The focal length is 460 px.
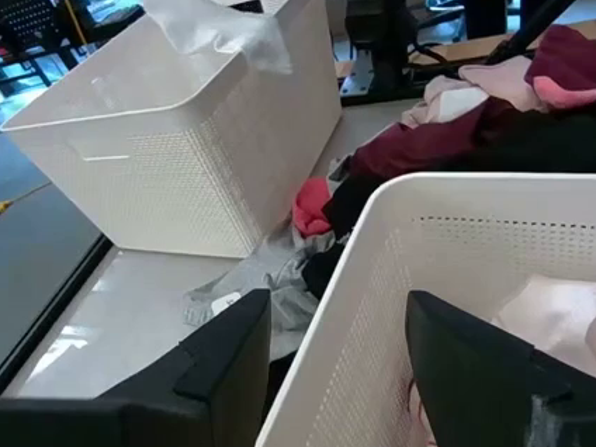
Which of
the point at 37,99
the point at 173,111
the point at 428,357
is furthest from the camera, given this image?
the point at 37,99

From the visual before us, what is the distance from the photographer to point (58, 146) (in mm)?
498

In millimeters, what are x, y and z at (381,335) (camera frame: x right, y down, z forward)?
(43, 58, 236)

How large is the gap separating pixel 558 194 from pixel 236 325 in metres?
0.18

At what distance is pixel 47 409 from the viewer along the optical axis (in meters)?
0.04

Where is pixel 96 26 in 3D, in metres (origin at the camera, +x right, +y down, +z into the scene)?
(-1.020, -0.997, 2.263)

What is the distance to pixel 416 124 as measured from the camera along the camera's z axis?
57.2cm

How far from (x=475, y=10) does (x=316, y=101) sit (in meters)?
0.42

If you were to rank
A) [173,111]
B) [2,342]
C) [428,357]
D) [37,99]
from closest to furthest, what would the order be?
[428,357], [173,111], [37,99], [2,342]

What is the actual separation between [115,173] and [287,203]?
0.683ft

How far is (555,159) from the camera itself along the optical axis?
389 mm

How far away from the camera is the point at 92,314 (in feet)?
1.86

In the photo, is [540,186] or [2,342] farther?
[2,342]

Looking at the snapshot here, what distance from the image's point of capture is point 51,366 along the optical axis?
0.52 m

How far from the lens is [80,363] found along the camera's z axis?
0.51 metres

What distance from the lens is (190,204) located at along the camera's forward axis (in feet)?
1.65

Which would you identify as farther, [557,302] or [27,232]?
[27,232]

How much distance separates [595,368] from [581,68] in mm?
404

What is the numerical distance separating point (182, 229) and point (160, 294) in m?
0.09

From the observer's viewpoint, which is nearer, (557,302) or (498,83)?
(557,302)

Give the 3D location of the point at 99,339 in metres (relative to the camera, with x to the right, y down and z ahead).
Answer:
(-0.238, 0.138, 0.531)

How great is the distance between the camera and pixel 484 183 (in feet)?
0.72

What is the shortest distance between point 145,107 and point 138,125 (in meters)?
0.31
